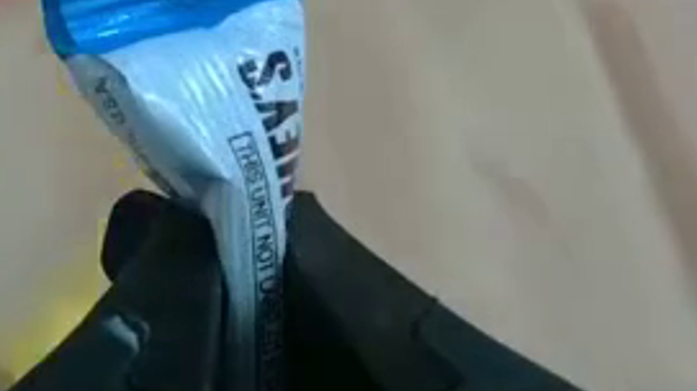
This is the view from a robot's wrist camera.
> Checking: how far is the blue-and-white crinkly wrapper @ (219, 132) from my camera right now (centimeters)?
About 8.5 cm.
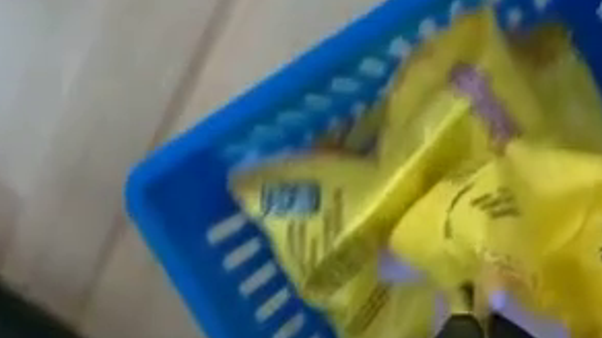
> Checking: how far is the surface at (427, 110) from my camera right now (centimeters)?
About 13.0 cm.
